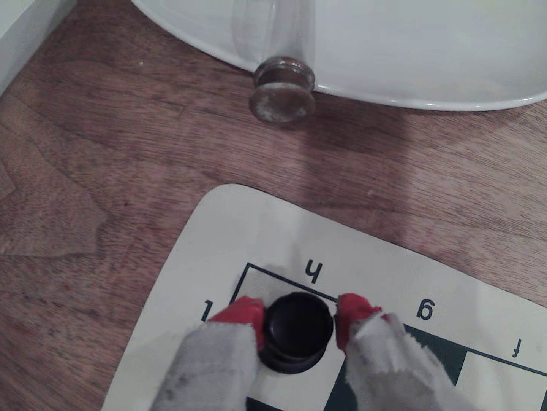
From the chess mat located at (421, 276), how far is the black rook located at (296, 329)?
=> 0.05 m
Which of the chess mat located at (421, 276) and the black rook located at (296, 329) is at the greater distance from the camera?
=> The chess mat
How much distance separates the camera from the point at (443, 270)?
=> 0.14 m
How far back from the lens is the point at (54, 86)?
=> 0.17 m
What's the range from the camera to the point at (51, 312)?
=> 0.14 m
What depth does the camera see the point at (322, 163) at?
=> 0.16 m
